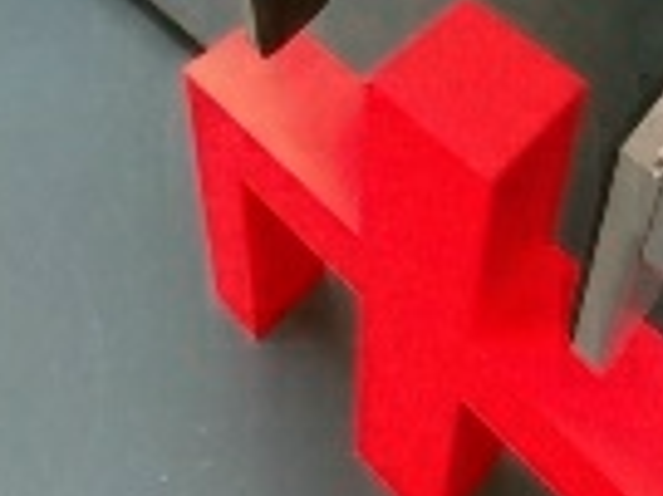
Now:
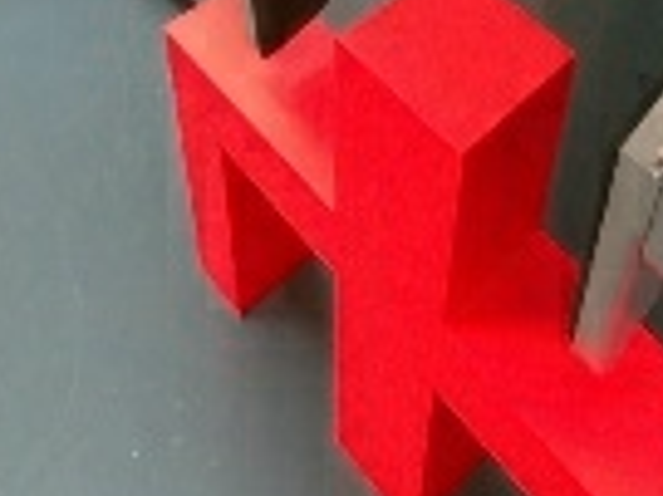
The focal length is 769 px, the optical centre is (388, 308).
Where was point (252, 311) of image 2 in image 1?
[268, 334]
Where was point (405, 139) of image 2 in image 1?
[433, 169]
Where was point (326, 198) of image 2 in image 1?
[352, 227]
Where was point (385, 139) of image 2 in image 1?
[413, 170]
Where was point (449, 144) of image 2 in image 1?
[472, 171]
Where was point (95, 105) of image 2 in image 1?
[102, 142]
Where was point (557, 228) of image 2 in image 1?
[557, 238]
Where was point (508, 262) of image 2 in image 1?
[524, 276]
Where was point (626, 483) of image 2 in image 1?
[645, 473]
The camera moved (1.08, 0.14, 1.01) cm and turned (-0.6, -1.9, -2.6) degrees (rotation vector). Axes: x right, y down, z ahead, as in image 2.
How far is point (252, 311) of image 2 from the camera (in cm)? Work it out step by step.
Same point in image 1: (268, 334)
Lens distortion: small
With the camera's turn undone = (268, 334) rotated by (0.6, 1.9, 2.6) degrees = (293, 321)
Parallax in x = 293 - 252 = 41 px
Pixels from centre = 293 - 388 = -95 px
Depth = (focal length × move right - pixels from centre × move ahead) / parallax = (769 × 1.08 - (-95) × 1.01) / 41 = (830.52 - (-95.95)) / 41 = 926.47 / 41 = 22.6 cm
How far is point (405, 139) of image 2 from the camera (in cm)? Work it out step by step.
Same point in image 1: (433, 169)
Lens distortion: small, but non-square pixels can throw off triangulation
Estimated depth ≈ 12.9 cm
